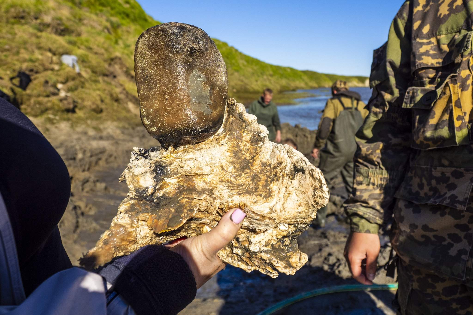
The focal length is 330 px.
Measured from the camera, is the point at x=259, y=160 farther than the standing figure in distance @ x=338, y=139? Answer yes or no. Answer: no
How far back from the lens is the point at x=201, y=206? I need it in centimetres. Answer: 139.5 centimetres
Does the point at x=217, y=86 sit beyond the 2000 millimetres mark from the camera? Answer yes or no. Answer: no
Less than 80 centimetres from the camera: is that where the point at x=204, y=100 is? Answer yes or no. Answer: no
